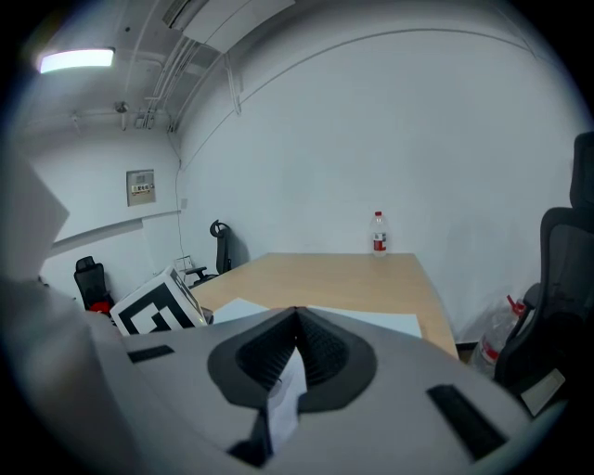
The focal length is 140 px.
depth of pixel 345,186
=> 27.9 inches
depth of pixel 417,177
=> 20.3 inches
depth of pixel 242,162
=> 41.0 inches
